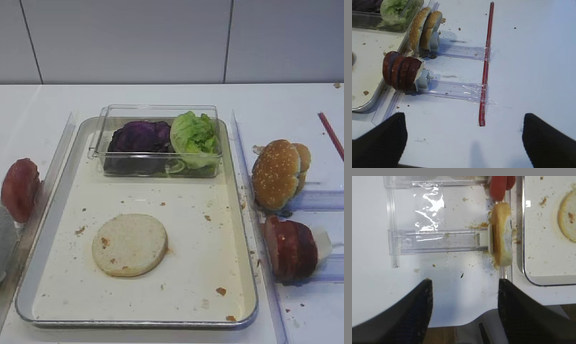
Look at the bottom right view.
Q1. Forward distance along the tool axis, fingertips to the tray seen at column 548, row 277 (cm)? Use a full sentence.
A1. In the gripper's forward direction, the gap from the tips to the tray seen at column 548, row 277 measures 13.9 cm.

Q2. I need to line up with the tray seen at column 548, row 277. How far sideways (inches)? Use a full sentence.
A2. For the fingers to line up with the tray seen at column 548, row 277, the hand should shift 5.3 in right.

